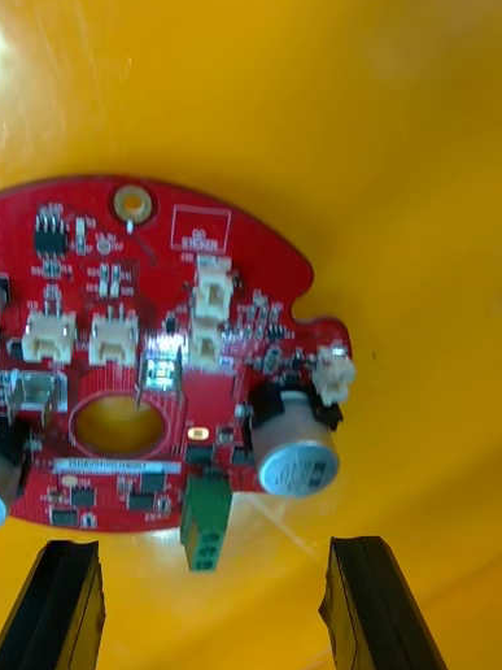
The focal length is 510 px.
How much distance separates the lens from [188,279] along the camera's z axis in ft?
0.30

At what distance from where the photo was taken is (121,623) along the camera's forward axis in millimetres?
147

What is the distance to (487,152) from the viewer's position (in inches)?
4.02

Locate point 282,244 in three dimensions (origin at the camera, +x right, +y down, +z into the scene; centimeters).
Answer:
(0.5, -1.6, 9.0)

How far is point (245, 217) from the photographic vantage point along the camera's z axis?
0.09 m

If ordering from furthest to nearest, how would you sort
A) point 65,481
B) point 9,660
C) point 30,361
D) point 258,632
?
point 258,632 > point 65,481 > point 30,361 > point 9,660

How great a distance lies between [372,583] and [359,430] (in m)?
0.04

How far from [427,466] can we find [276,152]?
9.0cm

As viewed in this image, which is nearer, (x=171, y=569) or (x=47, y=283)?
(x=47, y=283)

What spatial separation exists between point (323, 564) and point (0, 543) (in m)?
0.09

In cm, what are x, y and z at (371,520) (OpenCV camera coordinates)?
(3.3, 5.0, 14.3)

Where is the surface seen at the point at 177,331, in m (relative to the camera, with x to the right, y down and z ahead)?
(-0.014, -0.001, 0.096)

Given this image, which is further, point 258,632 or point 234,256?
point 258,632

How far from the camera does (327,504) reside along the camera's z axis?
13.8cm

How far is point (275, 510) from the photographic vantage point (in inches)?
5.35

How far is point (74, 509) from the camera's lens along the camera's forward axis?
12.2 cm

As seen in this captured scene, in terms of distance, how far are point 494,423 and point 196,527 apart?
8.0 cm

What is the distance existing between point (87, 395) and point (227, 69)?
0.222 ft

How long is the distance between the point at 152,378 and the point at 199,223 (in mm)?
34

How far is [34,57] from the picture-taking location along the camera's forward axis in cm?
8.2

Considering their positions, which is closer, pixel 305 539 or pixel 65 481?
pixel 65 481

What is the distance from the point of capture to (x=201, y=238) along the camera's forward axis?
8.7 centimetres

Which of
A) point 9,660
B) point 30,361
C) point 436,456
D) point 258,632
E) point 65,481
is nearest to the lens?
point 9,660
